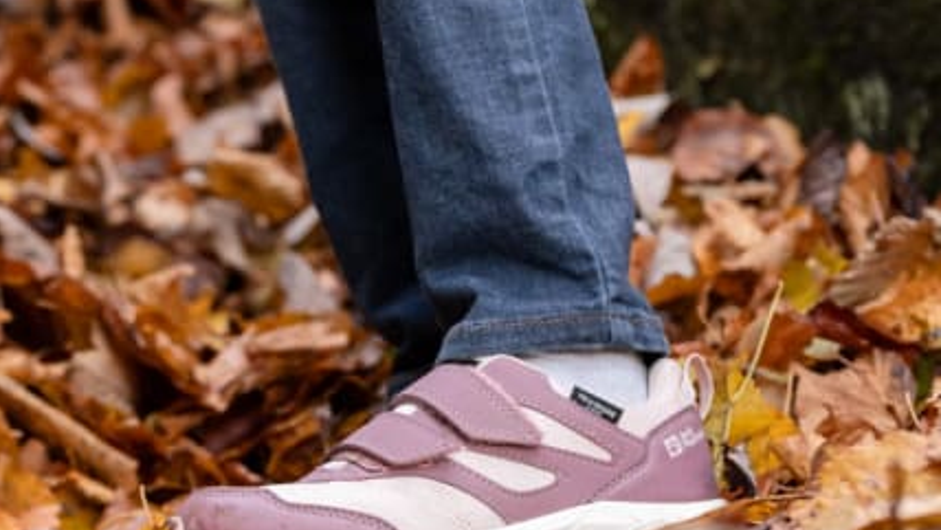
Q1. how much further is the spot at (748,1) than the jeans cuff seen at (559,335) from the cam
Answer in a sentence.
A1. The depth gap between the jeans cuff seen at (559,335) and the farther spot at (748,1) is 0.51m.

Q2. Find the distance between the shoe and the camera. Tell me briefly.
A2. From the lens, the shoe is about 1.20m away.

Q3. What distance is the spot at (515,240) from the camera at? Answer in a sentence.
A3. Along the camera's viewing axis, the spot at (515,240) is 1.23m out.

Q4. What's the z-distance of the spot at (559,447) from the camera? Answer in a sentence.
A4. The distance from the camera to the spot at (559,447) is 1.20m.

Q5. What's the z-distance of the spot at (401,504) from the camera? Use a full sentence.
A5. The distance between the camera and the spot at (401,504) comes out to 1.19m.

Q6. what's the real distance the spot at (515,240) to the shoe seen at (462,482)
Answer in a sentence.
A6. Measured in 3D, the distance from the spot at (515,240) to the shoe seen at (462,482) is 0.10m.

